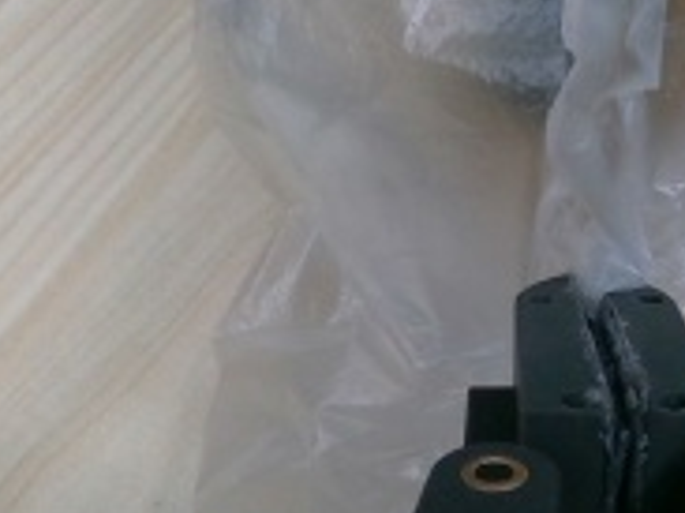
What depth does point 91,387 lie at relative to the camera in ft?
0.613

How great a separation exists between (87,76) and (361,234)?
0.337ft

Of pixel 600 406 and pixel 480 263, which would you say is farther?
pixel 480 263

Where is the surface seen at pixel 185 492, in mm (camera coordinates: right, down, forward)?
(-31, 48, 174)

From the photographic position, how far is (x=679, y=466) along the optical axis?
0.073m

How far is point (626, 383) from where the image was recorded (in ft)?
0.275

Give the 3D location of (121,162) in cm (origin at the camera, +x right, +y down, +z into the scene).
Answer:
(-5.2, -2.3, 21.5)

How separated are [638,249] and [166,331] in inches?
4.46

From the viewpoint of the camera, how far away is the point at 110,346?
0.191 metres

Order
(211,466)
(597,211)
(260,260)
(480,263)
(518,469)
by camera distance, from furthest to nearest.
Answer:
(260,260) > (211,466) > (480,263) > (597,211) > (518,469)

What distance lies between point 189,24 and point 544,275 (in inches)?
5.87

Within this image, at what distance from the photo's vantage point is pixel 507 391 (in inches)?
3.61

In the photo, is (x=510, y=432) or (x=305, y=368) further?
(x=305, y=368)

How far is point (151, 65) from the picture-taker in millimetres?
230

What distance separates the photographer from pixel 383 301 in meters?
0.167

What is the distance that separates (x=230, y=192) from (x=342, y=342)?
52mm

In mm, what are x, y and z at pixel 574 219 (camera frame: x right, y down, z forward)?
(33, -5, 113)

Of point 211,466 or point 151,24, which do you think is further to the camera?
point 151,24

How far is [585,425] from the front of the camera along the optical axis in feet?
0.249

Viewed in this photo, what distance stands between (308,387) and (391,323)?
25 millimetres

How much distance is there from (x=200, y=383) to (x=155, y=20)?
0.107 meters

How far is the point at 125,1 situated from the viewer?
24.2 cm

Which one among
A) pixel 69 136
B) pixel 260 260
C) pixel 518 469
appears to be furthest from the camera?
pixel 69 136
